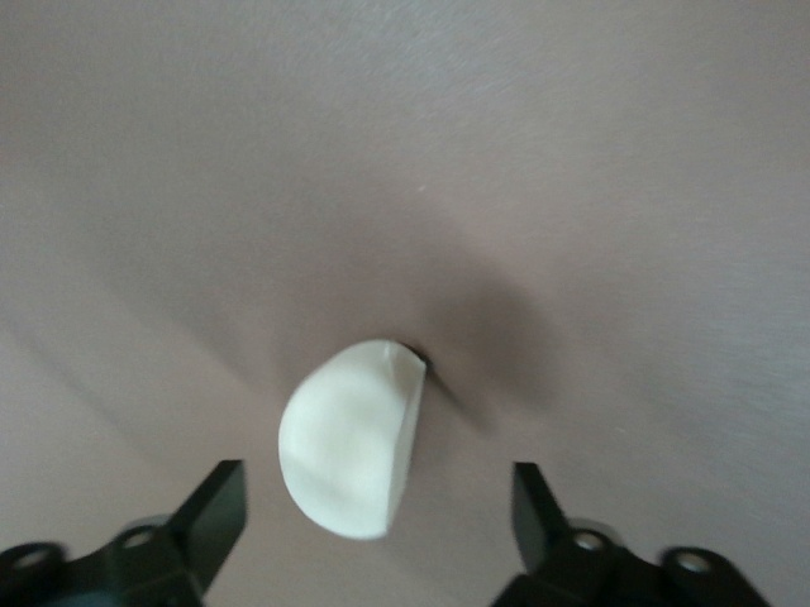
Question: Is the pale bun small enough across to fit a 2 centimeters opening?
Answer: no

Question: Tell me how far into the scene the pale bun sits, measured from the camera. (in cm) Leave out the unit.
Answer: 15.9

